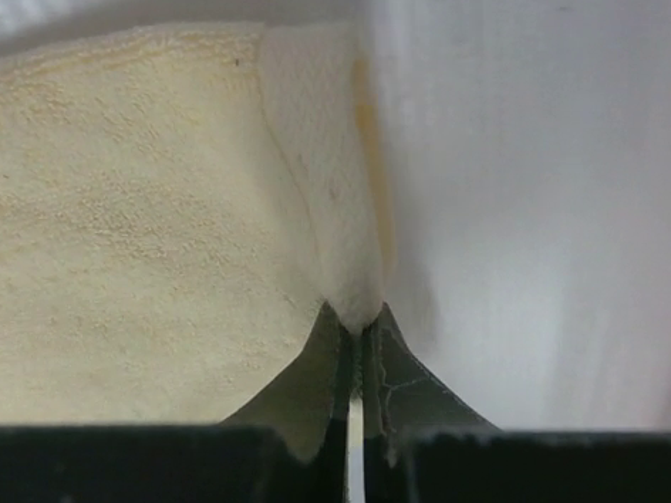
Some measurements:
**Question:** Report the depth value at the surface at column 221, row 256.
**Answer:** About 14.9 cm.

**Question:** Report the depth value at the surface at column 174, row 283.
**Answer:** About 15.2 cm.

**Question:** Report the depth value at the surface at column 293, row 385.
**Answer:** About 9.2 cm.

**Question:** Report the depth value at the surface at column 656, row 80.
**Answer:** About 14.0 cm.

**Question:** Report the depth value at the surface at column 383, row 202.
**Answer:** About 15.0 cm.

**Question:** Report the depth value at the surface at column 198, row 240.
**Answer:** About 14.6 cm.

